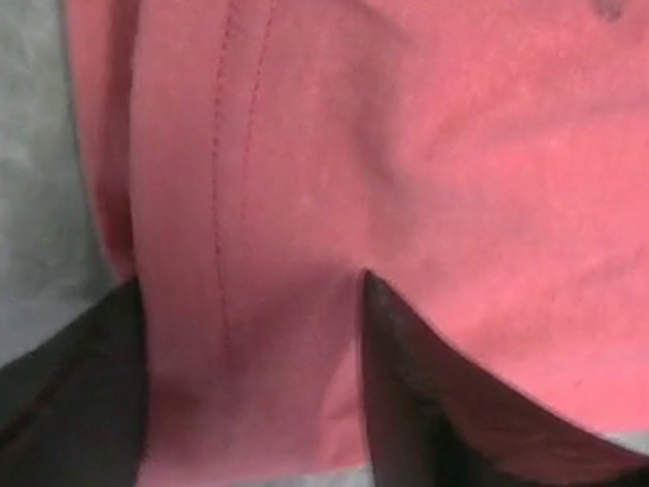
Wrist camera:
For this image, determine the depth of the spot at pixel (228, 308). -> 15.1 cm
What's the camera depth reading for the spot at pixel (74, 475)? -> 9.1 cm
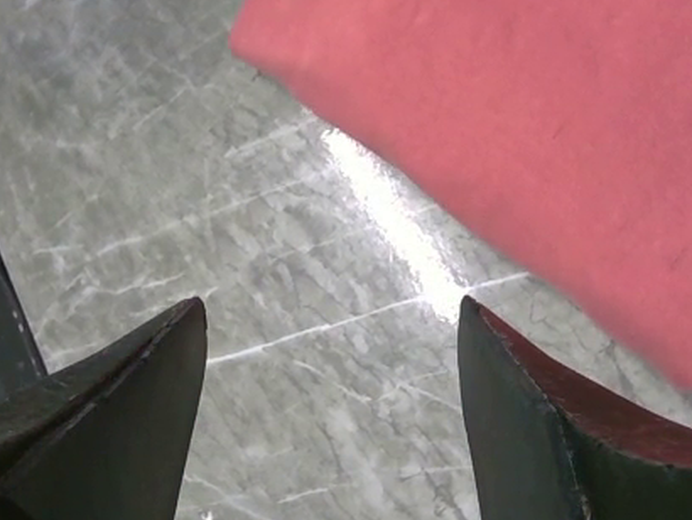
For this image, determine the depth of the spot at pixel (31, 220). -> 45.4 cm
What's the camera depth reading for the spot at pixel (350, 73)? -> 29.4 cm
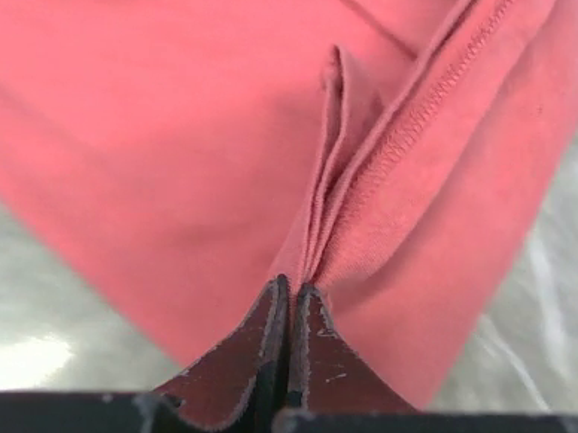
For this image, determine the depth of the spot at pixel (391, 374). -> 21.9 cm
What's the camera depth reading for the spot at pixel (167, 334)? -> 21.7 cm
